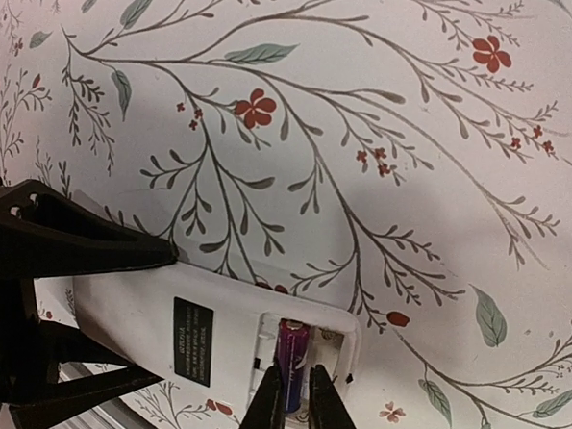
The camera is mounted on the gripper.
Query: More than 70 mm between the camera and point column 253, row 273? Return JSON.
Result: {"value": true}
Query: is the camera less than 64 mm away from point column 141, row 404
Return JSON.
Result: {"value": false}
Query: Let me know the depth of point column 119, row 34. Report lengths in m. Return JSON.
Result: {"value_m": 0.133}
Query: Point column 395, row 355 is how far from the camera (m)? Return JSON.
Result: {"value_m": 0.111}
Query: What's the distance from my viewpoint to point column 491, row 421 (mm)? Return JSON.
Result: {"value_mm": 101}
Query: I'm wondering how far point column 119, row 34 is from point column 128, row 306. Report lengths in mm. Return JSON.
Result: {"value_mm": 130}
